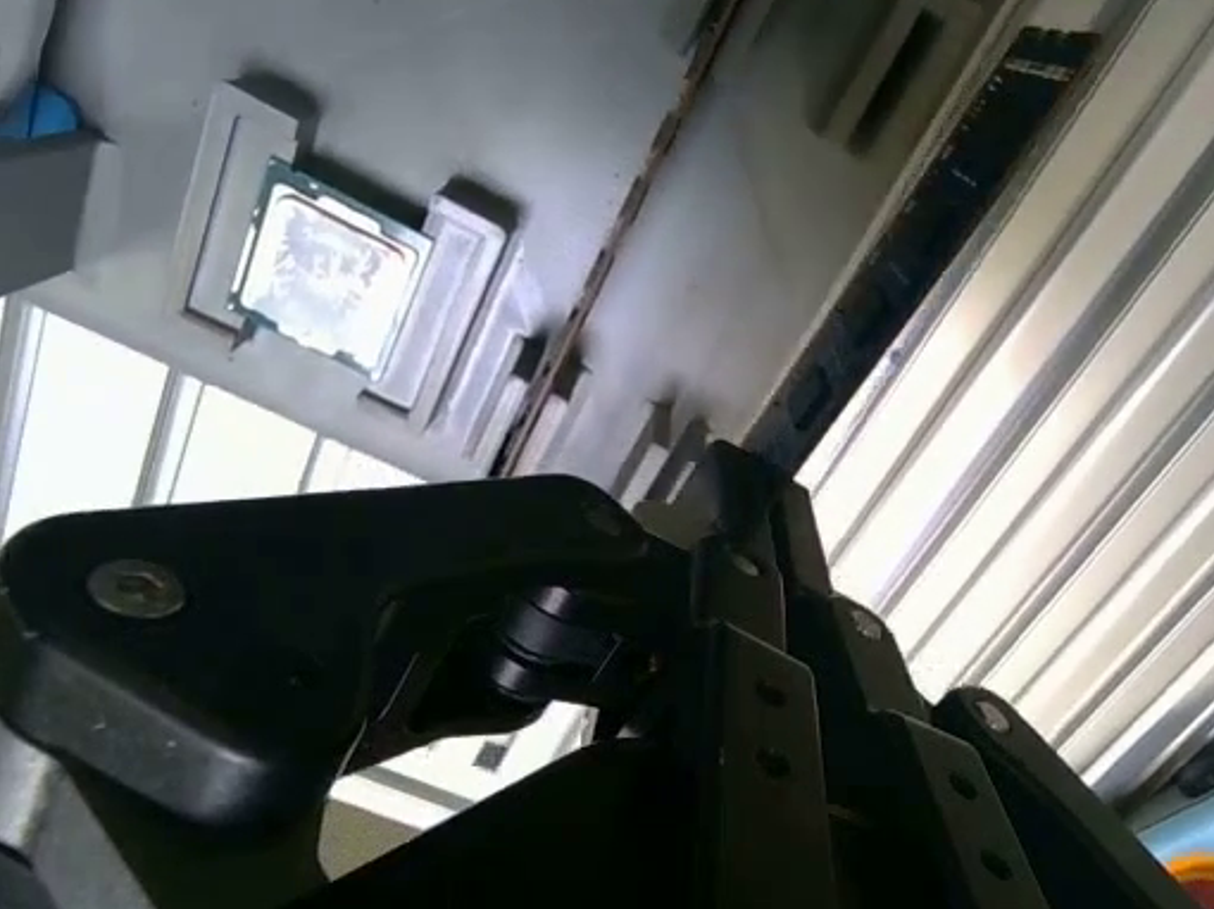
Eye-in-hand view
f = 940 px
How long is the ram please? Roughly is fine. 8 centimeters
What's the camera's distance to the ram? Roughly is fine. 14 centimeters
